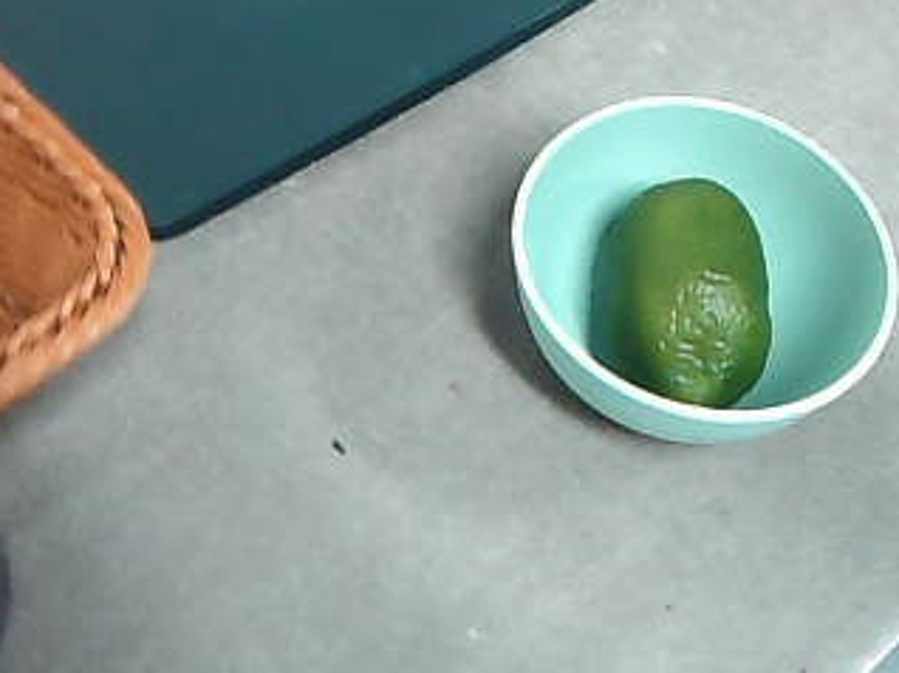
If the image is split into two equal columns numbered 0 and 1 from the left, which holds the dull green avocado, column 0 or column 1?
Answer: Column 1
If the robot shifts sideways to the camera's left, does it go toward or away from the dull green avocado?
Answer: Away from
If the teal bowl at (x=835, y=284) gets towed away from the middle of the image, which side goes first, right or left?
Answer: Right
